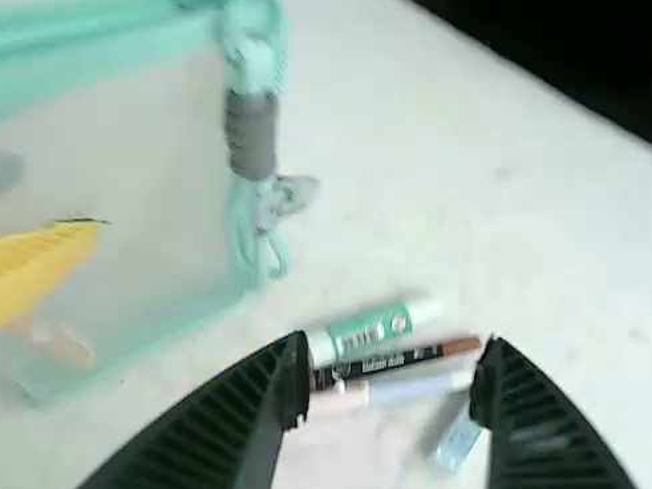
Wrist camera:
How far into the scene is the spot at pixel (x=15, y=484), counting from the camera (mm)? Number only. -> 283
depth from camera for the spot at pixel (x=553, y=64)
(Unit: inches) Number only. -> 25.3
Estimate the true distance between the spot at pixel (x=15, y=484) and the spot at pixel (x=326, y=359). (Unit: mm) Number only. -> 157
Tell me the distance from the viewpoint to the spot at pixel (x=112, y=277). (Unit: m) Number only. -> 0.341
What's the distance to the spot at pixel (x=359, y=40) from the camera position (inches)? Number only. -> 18.4
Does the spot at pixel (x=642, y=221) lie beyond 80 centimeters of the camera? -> Nope.
